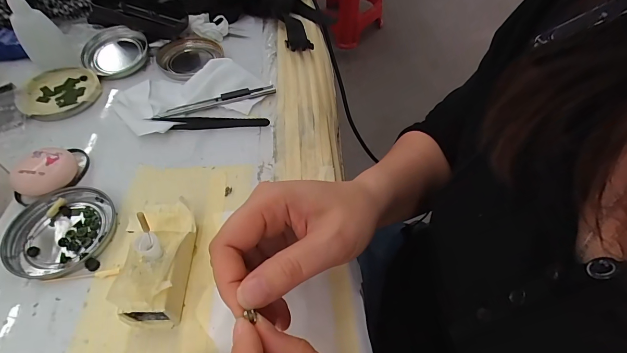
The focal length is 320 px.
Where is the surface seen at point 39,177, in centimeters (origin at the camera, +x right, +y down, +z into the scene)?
(-23.0, 0.1, 27.2)

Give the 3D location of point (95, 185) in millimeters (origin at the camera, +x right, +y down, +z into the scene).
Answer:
(-197, 8, 292)

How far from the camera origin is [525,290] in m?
0.17

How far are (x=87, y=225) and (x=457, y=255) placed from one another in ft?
0.95

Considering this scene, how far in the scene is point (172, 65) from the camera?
1.327ft

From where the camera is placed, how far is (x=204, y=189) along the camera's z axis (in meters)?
0.29

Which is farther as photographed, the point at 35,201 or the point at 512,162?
the point at 35,201

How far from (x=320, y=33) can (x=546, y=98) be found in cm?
35.0

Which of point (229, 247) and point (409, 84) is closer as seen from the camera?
point (229, 247)

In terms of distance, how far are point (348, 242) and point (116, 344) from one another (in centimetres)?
17.4

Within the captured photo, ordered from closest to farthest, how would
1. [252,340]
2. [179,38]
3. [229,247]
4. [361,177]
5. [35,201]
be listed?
[252,340] < [229,247] < [361,177] < [35,201] < [179,38]

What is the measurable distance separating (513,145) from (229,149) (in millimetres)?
246

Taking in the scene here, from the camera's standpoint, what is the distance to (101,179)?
0.971ft

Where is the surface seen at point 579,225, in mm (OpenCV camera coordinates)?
(131, 24, 160)

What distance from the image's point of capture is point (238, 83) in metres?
0.36

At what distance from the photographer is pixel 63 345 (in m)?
0.22

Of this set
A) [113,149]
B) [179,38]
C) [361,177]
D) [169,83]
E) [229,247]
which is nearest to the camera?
[229,247]

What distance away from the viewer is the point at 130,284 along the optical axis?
20.9 cm

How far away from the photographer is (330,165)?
315 mm

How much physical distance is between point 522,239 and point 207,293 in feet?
0.69

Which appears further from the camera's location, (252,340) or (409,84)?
(409,84)

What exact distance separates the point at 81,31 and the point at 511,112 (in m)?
0.50

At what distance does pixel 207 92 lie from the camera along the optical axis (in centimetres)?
35.9
